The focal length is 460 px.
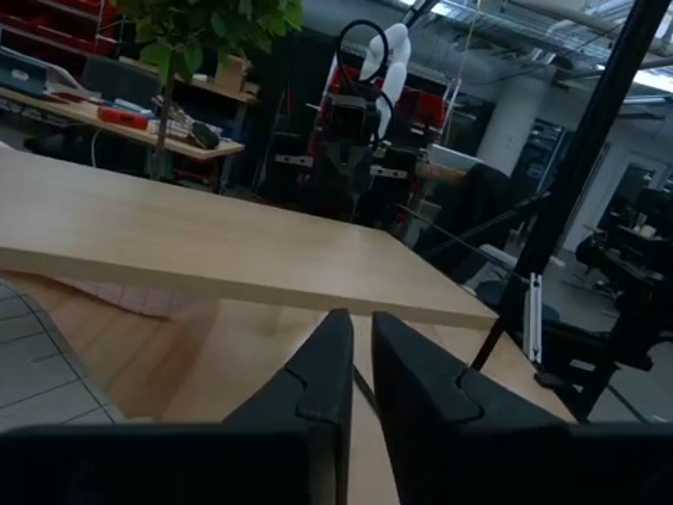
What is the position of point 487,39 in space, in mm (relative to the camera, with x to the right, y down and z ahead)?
(1563, -2210, 4775)

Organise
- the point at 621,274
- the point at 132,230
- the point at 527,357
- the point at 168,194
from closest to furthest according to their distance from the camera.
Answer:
1. the point at 132,230
2. the point at 168,194
3. the point at 527,357
4. the point at 621,274

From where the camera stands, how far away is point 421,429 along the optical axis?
70 mm

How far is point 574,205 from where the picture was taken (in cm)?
75.0

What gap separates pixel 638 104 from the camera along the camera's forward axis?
465.1cm

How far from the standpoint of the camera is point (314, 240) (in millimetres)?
386

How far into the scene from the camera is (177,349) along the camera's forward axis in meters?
0.418

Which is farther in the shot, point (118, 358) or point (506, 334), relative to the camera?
point (506, 334)

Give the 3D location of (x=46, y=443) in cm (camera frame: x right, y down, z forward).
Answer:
(-2.2, 1.5, 3.4)

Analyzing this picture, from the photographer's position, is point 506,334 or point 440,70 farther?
point 440,70

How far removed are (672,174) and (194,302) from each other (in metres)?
5.474

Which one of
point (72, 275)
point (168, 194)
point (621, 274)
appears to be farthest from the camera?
point (621, 274)

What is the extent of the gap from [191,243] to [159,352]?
16.9 cm

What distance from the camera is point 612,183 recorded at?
479.6 centimetres

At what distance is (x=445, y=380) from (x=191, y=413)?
324 millimetres

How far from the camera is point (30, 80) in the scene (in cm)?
206.5

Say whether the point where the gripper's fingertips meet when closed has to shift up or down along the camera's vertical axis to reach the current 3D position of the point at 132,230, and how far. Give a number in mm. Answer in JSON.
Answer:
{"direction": "up", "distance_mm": 33}

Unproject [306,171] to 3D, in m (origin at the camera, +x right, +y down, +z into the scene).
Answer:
(-0.040, -0.104, 0.587)

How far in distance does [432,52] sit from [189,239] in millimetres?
5187

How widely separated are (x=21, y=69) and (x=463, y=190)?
2.160 metres

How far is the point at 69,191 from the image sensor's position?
0.975ft

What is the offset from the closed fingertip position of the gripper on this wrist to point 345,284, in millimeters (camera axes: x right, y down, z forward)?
(0, 2, 203)

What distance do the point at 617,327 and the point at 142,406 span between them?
0.841 meters

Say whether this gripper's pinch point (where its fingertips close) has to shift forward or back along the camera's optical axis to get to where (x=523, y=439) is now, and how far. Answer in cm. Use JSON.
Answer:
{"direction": "back", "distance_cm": 6.7}

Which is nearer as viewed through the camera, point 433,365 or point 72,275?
point 433,365

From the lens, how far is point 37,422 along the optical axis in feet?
0.763

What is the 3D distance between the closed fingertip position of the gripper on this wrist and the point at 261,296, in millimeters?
165
